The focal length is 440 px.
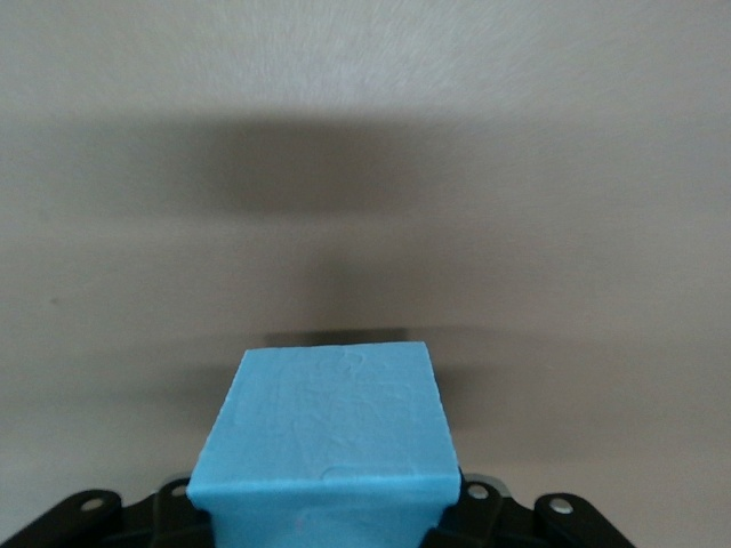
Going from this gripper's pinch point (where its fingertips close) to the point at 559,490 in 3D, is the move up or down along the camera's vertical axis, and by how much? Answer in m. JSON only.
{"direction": "down", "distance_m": 0.041}

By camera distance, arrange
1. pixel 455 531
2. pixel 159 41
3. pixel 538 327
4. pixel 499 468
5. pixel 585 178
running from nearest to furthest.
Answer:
pixel 455 531
pixel 159 41
pixel 585 178
pixel 538 327
pixel 499 468

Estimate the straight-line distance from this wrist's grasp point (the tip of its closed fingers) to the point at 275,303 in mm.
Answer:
59

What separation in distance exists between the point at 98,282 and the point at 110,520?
8.5 centimetres

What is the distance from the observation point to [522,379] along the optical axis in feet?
0.609

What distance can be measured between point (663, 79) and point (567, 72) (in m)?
0.032

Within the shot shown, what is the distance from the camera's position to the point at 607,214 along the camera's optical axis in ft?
0.515

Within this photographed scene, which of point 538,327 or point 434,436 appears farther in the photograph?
point 538,327

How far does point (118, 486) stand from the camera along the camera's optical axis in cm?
20.1

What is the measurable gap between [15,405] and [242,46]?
169 millimetres

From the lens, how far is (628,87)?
140 millimetres

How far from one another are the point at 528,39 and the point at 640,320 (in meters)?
0.116

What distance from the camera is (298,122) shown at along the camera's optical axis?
0.140 meters

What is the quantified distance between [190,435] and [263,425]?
94 millimetres

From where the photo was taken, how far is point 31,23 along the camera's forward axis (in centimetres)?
12.6

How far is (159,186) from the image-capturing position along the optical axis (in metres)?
0.146

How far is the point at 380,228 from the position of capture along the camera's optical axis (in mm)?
155

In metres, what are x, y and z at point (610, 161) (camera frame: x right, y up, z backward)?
(0.082, 0.040, -0.149)

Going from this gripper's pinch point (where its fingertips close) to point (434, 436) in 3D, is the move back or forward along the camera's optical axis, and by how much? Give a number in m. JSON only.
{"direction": "back", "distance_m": 0.054}

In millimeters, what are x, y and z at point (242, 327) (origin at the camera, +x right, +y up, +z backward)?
(-48, -18, -169)

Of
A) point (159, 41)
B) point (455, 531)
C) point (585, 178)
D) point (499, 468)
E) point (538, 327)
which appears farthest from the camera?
point (499, 468)

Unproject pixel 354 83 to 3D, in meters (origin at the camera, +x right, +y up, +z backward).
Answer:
(-0.004, 0.060, -0.136)

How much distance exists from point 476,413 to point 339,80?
0.471ft

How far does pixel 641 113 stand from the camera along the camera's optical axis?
0.470ft

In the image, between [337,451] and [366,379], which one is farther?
[366,379]

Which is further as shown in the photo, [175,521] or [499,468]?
[499,468]

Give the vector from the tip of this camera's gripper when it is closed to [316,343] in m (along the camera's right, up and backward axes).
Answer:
(-0.010, 0.037, -0.009)
